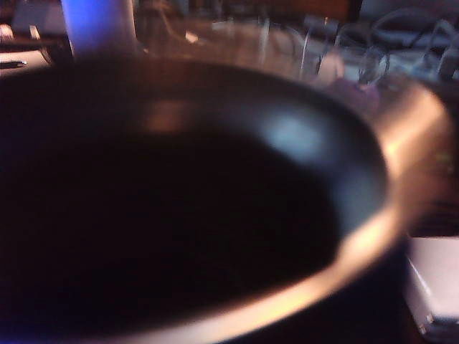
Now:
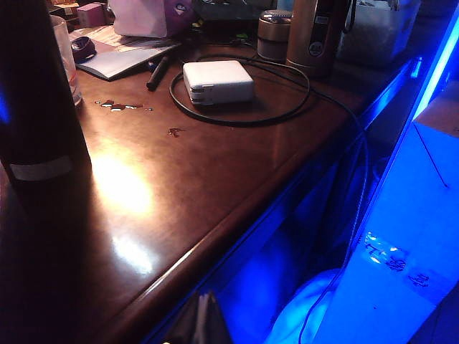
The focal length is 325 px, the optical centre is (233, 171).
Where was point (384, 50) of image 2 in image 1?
out of view
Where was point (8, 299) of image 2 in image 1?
out of view
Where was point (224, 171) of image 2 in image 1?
out of view
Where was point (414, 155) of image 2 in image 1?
out of view
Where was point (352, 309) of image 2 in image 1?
out of view
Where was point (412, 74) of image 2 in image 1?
out of view
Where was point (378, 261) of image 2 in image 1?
out of view
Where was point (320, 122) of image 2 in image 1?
out of view
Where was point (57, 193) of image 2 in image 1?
out of view
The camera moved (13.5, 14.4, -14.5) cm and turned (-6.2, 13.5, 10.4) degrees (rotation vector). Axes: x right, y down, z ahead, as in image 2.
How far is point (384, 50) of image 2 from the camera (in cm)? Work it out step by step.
Same point in image 1: out of view, so can't triangulate
Depth ≈ 51.4 cm
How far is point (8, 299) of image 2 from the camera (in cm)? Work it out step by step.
Same point in image 1: out of view, so can't triangulate
Depth ≈ 19.4 cm
